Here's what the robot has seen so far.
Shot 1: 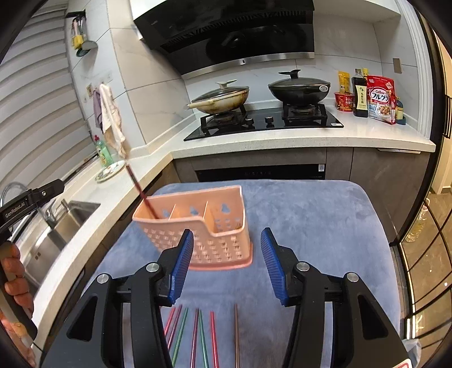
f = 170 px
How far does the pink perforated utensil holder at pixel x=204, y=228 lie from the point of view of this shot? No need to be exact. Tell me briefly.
That's 10 inches.
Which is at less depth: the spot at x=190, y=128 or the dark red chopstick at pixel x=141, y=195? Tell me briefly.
The dark red chopstick at pixel x=141, y=195, it seems.
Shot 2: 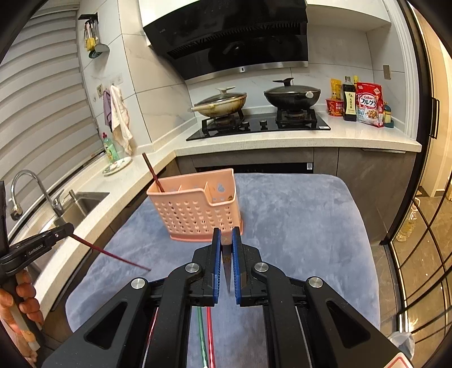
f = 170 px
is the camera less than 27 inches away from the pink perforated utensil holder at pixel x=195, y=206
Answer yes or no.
Yes.
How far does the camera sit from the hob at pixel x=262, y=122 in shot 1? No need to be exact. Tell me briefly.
It's about 31 inches away.
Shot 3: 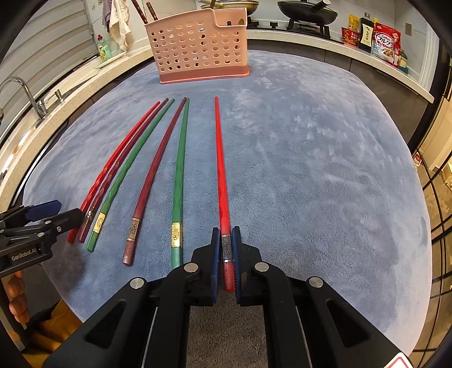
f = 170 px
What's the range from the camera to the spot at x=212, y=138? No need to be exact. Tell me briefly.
Estimated at 7 inches.
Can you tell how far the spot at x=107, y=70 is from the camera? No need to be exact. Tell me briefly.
About 14 inches from the camera.
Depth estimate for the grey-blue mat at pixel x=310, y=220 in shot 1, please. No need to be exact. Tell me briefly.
I'd say 14 inches.
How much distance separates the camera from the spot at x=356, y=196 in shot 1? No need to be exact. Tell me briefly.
About 15 inches.
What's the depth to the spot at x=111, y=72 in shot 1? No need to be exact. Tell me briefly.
22 inches, roughly.
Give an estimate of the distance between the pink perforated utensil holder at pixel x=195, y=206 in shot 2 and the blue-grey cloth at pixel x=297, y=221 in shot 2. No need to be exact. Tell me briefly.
They're about 9 inches apart.
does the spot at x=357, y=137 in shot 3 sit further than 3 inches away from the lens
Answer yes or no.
Yes.
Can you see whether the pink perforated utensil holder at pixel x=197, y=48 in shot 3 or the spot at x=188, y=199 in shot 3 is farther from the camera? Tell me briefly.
The pink perforated utensil holder at pixel x=197, y=48 in shot 3 is more distant.
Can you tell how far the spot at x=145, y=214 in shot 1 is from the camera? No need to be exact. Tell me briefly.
About 12 inches.
